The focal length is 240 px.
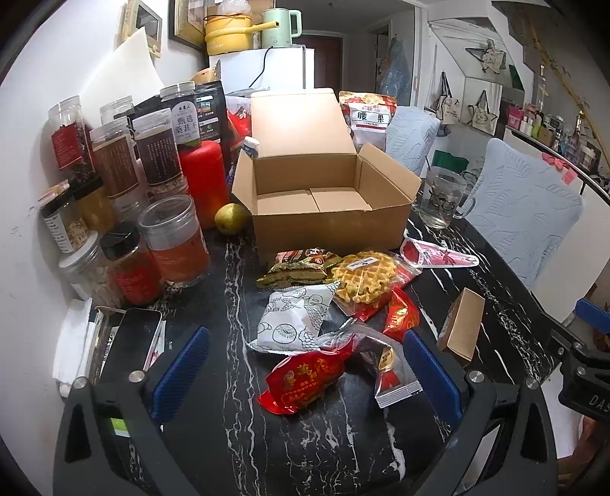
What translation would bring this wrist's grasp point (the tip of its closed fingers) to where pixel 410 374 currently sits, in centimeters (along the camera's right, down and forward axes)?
(9.2, 6.6, 3.9)

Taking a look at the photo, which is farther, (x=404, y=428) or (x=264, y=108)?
(x=264, y=108)

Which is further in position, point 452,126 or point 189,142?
point 452,126

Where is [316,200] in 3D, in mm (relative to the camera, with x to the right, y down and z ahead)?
(26, -122, 486)

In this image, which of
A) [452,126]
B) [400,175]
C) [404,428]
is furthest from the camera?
[452,126]

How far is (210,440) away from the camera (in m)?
0.163

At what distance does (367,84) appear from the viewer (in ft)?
8.364

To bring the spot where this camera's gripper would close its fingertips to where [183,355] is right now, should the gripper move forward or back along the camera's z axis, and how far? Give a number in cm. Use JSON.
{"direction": "back", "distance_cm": 5.2}

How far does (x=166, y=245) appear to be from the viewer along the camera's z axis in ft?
0.852

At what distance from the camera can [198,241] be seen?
294mm

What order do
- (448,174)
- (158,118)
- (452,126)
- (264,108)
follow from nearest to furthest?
(158,118) → (448,174) → (264,108) → (452,126)

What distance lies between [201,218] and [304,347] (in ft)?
1.007

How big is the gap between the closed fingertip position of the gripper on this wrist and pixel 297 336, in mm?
82

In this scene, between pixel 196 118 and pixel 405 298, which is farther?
pixel 196 118

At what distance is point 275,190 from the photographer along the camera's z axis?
1.675 ft

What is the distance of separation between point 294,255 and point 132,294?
23.5cm

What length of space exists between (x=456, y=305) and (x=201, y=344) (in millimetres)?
277

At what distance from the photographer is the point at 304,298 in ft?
0.784

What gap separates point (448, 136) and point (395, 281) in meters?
2.388

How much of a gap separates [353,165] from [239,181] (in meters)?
0.301

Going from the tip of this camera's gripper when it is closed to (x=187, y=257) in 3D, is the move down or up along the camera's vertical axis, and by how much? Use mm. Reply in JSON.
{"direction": "up", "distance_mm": 35}

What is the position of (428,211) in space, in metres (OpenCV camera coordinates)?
(0.248, -0.093, 0.414)

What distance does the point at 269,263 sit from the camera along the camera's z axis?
0.341m

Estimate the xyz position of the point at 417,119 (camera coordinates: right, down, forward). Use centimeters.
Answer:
(43.5, -52.9, 70.6)

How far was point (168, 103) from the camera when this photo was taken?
252 mm

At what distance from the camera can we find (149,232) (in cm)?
24.4

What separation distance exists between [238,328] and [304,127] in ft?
1.505
